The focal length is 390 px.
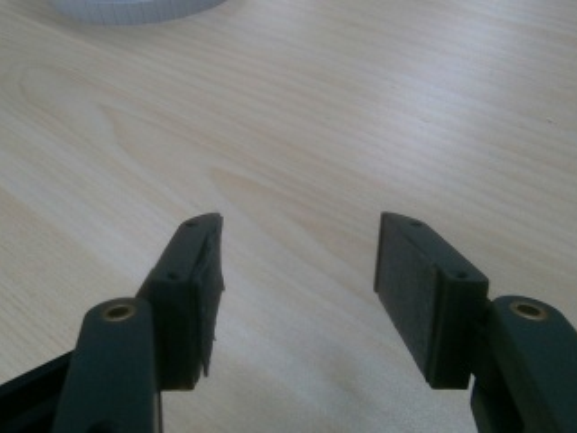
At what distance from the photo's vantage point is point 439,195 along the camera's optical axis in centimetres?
18.0

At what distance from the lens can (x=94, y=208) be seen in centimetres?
17.5

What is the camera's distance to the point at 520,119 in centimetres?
21.0

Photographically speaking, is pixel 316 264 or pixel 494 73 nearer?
pixel 316 264

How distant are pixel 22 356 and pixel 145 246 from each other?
5.9cm

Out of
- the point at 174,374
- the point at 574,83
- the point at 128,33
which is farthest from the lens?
the point at 128,33

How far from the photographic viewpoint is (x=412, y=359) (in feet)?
0.450

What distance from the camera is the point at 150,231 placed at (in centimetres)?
16.8

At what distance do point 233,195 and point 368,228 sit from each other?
0.062 metres

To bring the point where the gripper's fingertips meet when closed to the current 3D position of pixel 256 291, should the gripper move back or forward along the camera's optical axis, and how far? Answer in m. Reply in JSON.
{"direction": "forward", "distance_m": 0.039}

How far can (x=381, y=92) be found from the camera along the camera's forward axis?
22.4cm

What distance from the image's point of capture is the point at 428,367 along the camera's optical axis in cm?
7.9

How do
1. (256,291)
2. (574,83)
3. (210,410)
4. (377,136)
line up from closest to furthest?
(210,410)
(256,291)
(377,136)
(574,83)

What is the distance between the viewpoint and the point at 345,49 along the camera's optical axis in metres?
0.250

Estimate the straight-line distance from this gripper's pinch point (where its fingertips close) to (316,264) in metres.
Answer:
0.049

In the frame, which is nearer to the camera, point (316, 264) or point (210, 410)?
point (210, 410)

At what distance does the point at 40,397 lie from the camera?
0.197 ft

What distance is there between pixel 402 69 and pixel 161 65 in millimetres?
148

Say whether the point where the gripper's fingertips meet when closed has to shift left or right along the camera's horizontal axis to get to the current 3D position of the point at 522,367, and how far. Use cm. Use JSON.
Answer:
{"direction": "right", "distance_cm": 3.1}

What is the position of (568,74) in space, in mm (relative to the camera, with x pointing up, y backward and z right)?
(81, -234, 161)

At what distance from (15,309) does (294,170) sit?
13.1cm

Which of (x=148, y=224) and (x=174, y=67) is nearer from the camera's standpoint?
(x=148, y=224)

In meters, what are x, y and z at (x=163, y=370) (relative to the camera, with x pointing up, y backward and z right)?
(-0.029, -0.073, -0.024)

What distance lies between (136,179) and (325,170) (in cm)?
9.1

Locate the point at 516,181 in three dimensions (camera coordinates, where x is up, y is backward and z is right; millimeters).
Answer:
(16, -185, 104)

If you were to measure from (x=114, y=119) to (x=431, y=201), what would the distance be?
0.170 metres

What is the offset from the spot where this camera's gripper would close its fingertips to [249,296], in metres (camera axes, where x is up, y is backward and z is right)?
(-0.024, -0.038, -0.017)
